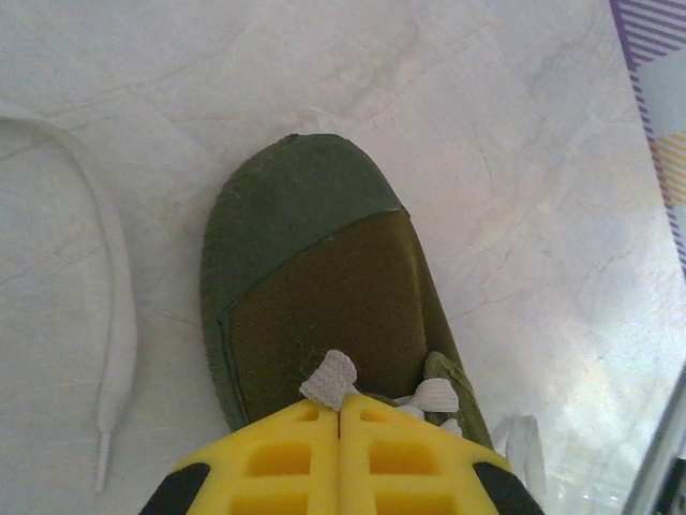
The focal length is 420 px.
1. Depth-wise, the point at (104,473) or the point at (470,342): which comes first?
The point at (104,473)
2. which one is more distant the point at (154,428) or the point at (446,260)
The point at (446,260)
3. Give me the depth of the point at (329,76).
20.3 centimeters
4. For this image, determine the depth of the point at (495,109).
28.3 centimeters
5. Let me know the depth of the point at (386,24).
22.9 centimeters
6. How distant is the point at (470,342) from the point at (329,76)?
16.5 centimeters
